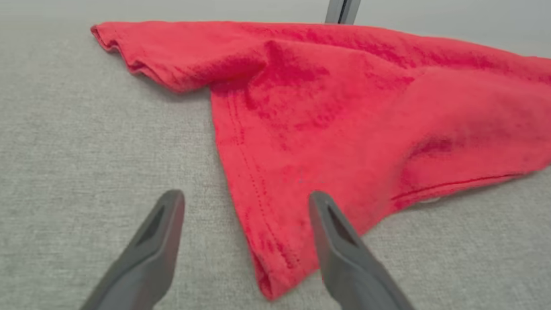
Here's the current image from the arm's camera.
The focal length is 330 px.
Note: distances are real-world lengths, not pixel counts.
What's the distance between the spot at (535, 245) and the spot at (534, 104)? 9.4 centimetres
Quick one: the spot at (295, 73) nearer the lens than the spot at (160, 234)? no
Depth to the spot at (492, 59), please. 27.1 centimetres
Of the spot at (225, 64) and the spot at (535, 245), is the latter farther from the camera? no
